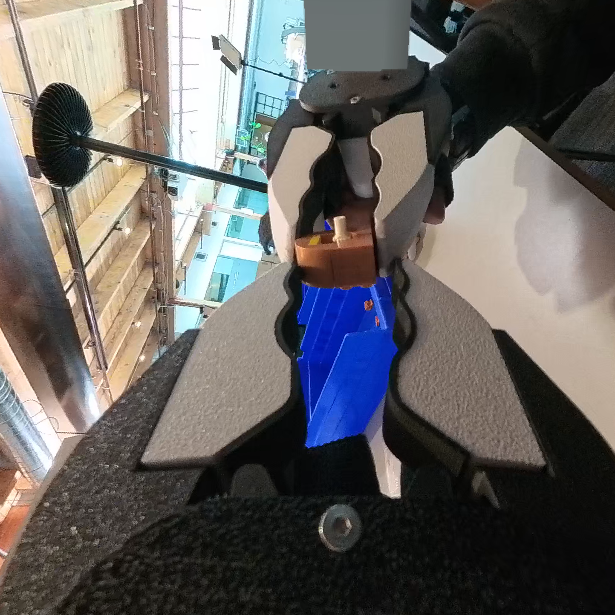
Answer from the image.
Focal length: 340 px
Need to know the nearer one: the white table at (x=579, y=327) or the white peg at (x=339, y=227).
The white peg
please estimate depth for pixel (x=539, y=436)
Approx. 0.062 m
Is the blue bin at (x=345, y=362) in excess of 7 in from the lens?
Yes
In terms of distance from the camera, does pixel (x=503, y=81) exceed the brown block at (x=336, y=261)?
Yes
